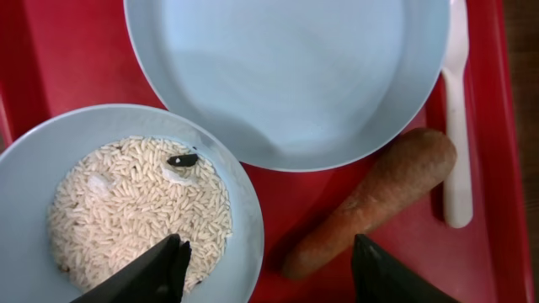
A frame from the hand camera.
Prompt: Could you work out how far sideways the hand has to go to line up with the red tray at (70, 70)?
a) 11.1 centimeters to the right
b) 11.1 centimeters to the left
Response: b

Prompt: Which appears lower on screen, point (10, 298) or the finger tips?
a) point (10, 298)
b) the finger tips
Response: a

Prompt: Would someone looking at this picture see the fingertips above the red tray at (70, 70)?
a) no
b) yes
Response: a

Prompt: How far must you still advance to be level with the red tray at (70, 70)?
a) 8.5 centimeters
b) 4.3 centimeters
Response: a

